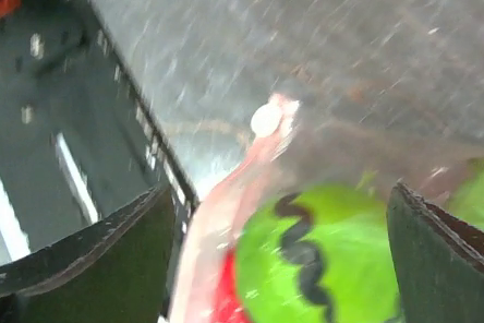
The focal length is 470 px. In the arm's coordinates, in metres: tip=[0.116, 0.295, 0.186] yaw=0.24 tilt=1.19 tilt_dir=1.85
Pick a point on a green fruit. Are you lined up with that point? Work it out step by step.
Green fruit: at (315, 265)
Going straight down, the gripper lands at: (292, 213)
Gap right in the picture ≈ 0.009 m
Gap up in the picture ≈ -0.021 m
Picture right, in the arm's axes = (cos(yaw), sin(yaw)) = (cos(0.24), sin(0.24)) = (0.971, 0.238)
Picture up, in the arm's axes = (-sin(yaw), cos(yaw)) = (-0.238, 0.971)
Move = gap right · picture right + gap up · picture up = 0.009 · (0.971, 0.238) + (-0.021) · (-0.238, 0.971) = (0.014, -0.018) m
New position = tip + move = (0.116, 0.295) + (0.014, -0.018) = (0.130, 0.277) m
Length of the move = √(0.014² + (-0.018)²) = 0.023 m
Lined up (within 0.02 m)? 0.023 ≥ 0.02, so no
